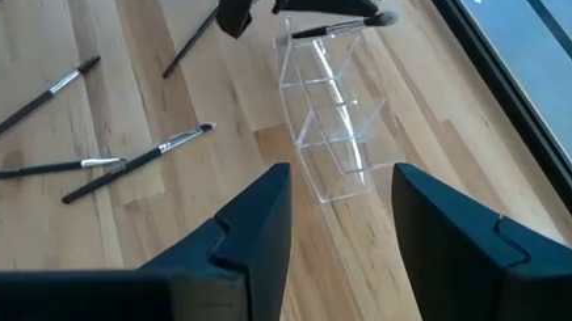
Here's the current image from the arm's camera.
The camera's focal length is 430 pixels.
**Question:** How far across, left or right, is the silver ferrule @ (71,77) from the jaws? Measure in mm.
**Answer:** Just about 230 millimetres to the left.

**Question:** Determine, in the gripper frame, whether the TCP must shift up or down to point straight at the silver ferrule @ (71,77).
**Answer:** Go down.

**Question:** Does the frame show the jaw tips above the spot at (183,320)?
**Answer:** Yep.

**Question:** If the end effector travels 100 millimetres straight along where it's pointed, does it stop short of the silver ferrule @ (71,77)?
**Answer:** Yep.

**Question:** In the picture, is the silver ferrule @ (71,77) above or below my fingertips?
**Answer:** The silver ferrule @ (71,77) appears above the fingertips in the picture.

